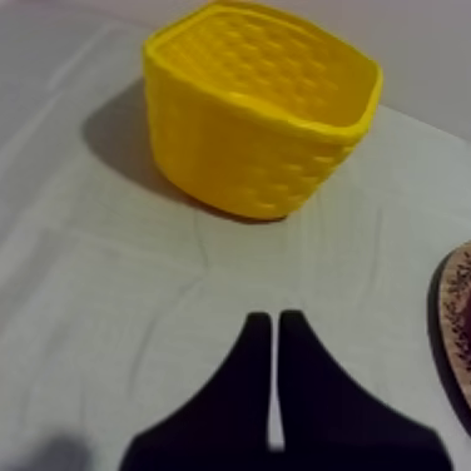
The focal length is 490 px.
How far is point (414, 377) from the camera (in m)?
0.351
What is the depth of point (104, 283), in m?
0.323
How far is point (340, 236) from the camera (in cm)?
44.6
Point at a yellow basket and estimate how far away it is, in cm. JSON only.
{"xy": [263, 90], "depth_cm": 54.2}
